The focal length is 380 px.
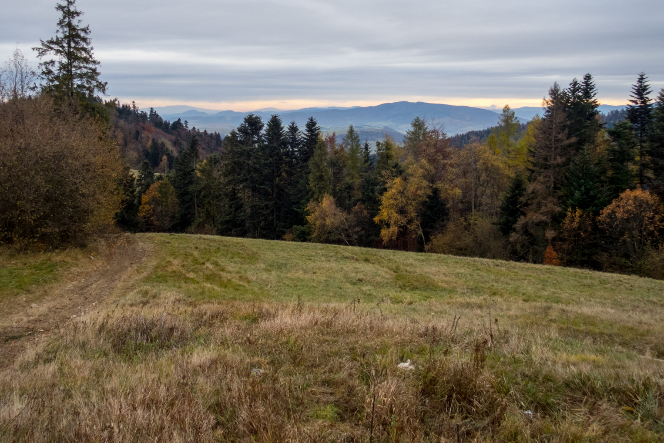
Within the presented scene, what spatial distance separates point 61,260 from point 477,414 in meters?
17.0

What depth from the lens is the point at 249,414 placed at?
3.99 m

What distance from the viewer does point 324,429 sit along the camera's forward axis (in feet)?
12.7

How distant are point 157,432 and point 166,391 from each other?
2.72 feet

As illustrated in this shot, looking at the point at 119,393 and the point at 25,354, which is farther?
the point at 25,354

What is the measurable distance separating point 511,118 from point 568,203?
22.9 metres

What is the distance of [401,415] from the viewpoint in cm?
402

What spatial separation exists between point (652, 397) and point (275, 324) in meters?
5.53

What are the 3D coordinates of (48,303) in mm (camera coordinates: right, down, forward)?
(-8705, 2527, 11253)

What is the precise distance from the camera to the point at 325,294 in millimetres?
17167

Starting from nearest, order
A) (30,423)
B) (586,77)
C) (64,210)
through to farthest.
(30,423) → (64,210) → (586,77)

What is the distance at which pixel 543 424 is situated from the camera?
4023 millimetres

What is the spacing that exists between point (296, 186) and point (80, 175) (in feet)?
114

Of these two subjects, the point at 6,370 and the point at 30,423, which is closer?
the point at 30,423

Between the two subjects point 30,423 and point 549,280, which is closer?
point 30,423

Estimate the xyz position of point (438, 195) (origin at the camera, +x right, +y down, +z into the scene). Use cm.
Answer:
(1248, -317, 4675)

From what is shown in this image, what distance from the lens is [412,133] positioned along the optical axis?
5297 cm

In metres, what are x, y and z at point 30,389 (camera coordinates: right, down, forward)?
(-3.82, 2.12, 4.67)

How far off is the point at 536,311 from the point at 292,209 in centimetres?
3851

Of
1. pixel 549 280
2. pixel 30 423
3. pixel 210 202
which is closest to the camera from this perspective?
pixel 30 423

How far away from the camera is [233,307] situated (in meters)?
10.4

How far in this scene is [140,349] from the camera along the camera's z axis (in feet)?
21.6

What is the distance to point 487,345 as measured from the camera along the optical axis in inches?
270
